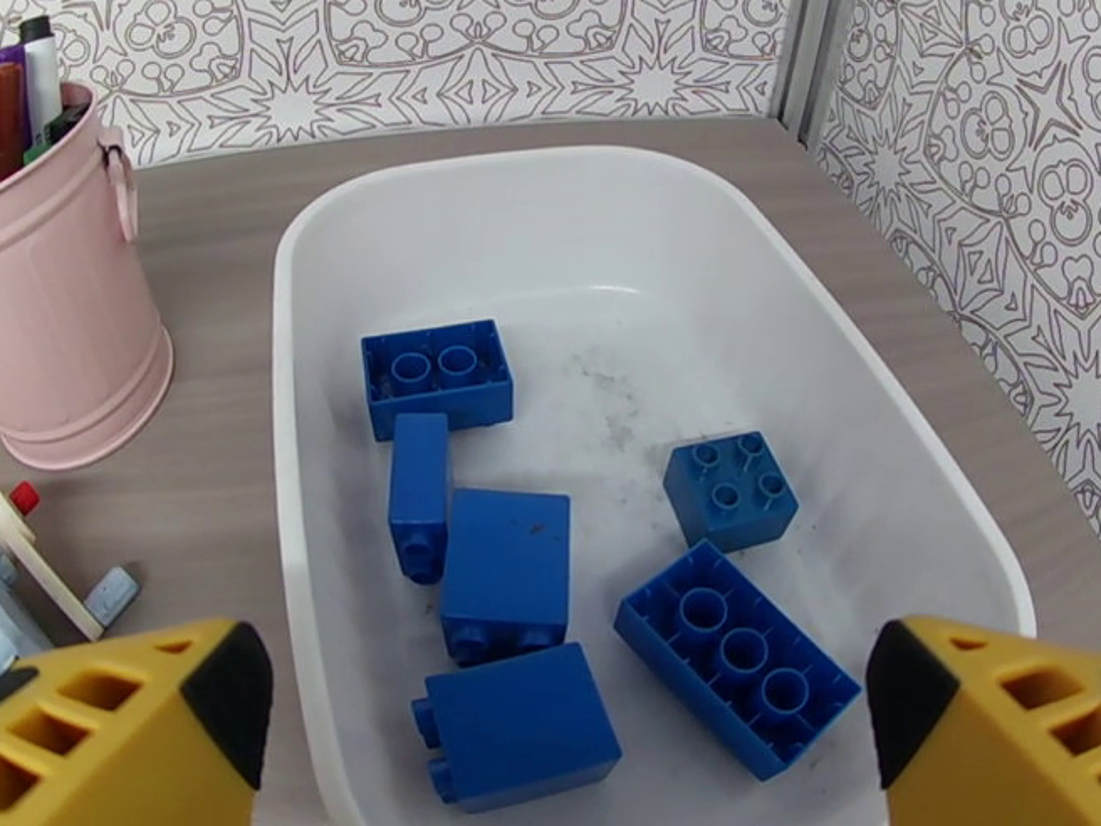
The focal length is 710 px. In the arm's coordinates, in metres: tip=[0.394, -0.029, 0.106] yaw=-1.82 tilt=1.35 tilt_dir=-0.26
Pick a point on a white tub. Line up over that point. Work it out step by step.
White tub: pixel (589, 224)
Going straight down, the gripper lands at: (580, 772)
Offset right in the picture: about 0.003 m
Offset up in the picture: about 0.196 m
Picture right, in the arm's axes = (cos(yaw), sin(yaw)) = (cos(-1.82), sin(-1.82)) = (-0.247, -0.969)
Picture up, in the arm's axes = (-sin(yaw), cos(yaw)) = (0.969, -0.247)
Move = offset right * picture right + offset up * picture up = 0.003 * (-0.247, -0.969) + 0.196 * (0.969, -0.247) = (0.189, -0.051) m
New position = tip + move = (0.394, -0.029) + (0.189, -0.051) = (0.583, -0.080) m
Length of the move = sqrt(0.189^2 + (-0.051)^2) = 0.196 m
Already lined up (within 0.02 m)? 0.196 >= 0.02, so no
